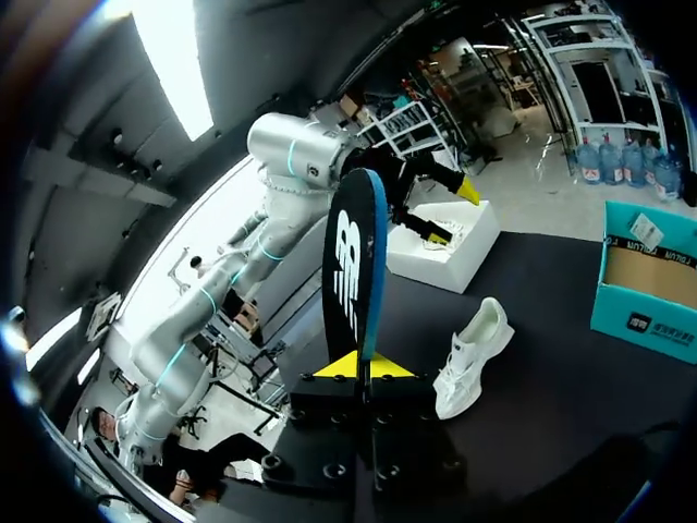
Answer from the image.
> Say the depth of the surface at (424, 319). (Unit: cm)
I'd say 68.0 cm.
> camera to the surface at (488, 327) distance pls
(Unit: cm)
Looks like 46.9 cm.
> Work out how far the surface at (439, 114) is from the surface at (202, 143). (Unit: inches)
164.9 in or so.
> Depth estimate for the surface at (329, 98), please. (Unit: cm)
Roughly 414.5 cm.
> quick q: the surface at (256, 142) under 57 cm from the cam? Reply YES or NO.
YES.
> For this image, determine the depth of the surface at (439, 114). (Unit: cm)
Close to 258.0 cm.
